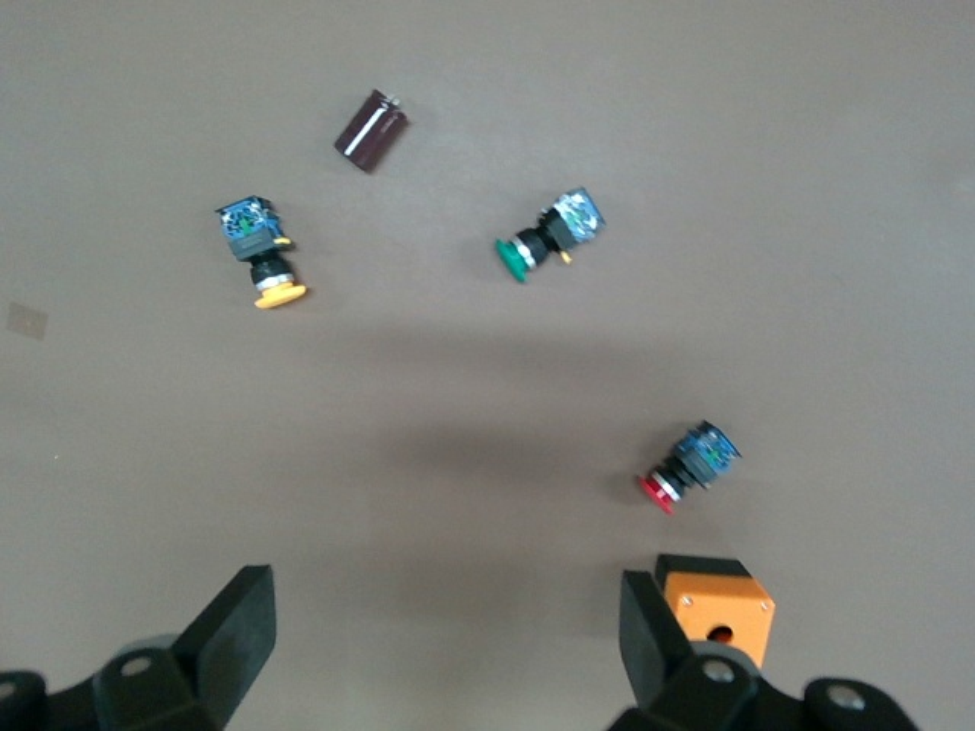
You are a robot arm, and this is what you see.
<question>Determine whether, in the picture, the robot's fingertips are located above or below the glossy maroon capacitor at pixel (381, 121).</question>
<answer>below</answer>
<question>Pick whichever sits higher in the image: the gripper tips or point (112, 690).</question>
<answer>the gripper tips</answer>
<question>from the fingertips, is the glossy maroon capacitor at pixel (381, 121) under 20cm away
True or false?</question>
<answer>false</answer>
